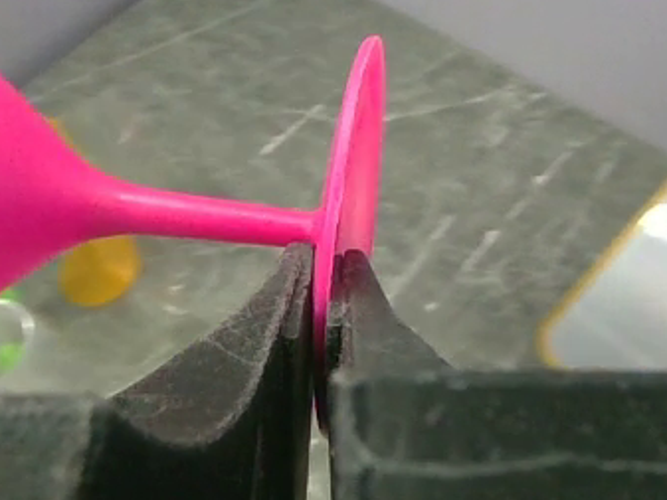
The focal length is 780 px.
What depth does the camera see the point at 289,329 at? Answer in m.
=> 0.102 metres
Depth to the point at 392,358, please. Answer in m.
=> 0.091 metres
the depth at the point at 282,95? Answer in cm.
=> 77.6 centimetres
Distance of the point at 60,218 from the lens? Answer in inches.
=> 5.9 inches
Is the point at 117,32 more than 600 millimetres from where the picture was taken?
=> yes
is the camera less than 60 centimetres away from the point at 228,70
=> no
